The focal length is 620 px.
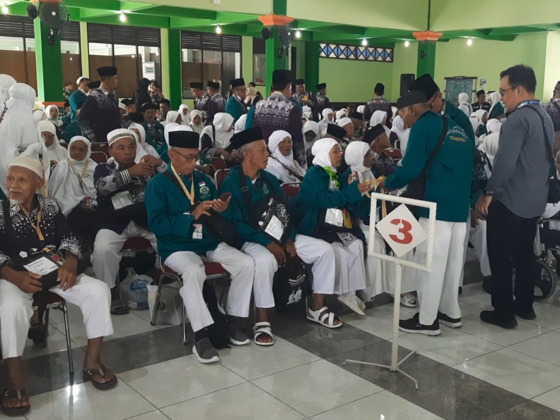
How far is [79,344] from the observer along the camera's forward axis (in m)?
3.79

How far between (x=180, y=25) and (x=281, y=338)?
47.1ft

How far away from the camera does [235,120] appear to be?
8.00 m

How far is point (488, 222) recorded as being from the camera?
411cm

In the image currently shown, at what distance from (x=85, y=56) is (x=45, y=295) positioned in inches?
580

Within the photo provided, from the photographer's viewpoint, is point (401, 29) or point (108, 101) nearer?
point (108, 101)

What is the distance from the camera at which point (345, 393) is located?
314 centimetres

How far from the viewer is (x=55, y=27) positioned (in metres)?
9.49

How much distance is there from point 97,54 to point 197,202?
568 inches

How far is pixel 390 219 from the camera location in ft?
10.5

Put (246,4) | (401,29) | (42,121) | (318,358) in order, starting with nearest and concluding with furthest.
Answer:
(318,358)
(42,121)
(246,4)
(401,29)

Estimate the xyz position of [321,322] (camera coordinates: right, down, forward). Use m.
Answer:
(0.28, 0.75, 4.11)

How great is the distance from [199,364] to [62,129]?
6399mm

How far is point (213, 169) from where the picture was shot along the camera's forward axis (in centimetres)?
545

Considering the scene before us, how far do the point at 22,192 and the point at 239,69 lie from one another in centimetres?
1702

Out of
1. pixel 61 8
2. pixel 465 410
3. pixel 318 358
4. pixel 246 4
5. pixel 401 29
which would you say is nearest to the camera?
pixel 465 410

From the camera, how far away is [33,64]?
15.9 m

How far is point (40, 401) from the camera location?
10.0 feet

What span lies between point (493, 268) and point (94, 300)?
2.54 m

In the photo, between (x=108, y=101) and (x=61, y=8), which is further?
(x=61, y=8)

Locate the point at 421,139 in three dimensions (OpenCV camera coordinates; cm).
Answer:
(85, -43, 368)

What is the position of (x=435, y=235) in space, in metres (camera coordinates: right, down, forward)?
(0.96, 0.16, 3.79)

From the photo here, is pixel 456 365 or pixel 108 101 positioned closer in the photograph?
pixel 456 365
